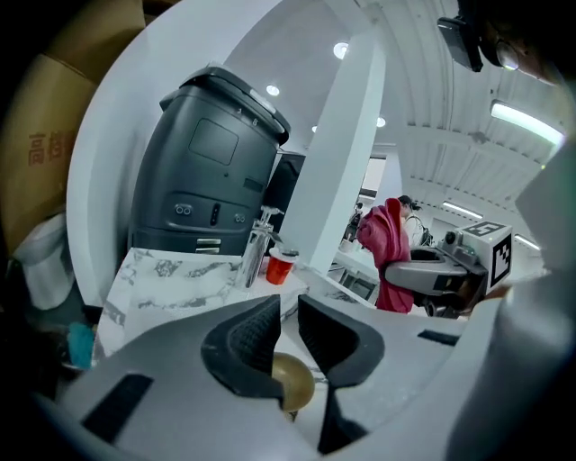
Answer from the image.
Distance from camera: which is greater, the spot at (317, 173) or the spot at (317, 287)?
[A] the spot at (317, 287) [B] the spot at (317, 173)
[B] the spot at (317, 173)
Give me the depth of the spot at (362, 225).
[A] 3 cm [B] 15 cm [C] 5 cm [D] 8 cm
[B] 15 cm
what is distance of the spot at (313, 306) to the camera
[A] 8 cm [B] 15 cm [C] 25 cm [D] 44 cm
[A] 8 cm
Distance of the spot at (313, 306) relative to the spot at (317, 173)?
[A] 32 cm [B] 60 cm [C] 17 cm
[B] 60 cm
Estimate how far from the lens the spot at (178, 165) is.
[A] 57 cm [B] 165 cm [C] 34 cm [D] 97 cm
[C] 34 cm
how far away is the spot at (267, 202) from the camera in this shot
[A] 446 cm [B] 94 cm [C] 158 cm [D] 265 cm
[B] 94 cm
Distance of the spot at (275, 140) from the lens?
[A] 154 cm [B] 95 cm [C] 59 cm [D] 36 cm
[C] 59 cm
